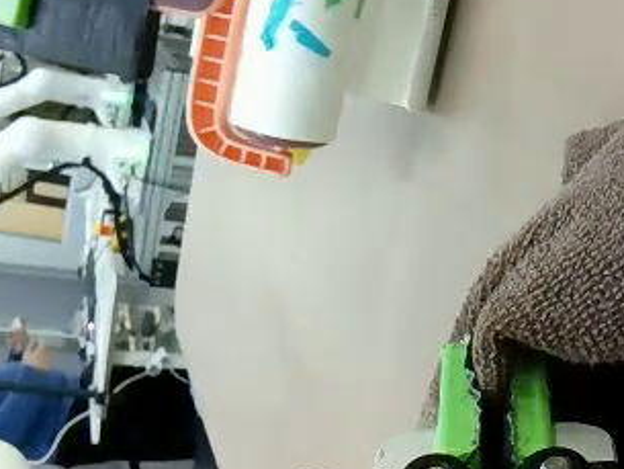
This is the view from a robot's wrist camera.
lens-to-point column 56, row 379 distance	91.4 inches
distance from camera to point column 549, row 318	4.7 inches
deeper object, point column 506, row 158 vs point column 121, row 211	point column 121, row 211
point column 549, row 318 → point column 172, row 119 length	77.7 inches
point column 172, row 119 distance from viewpoint	79.5 inches
point column 281, row 355 depth	18.3 inches
Euclidean distance point column 498, row 234 to point column 56, row 379	90.7 inches
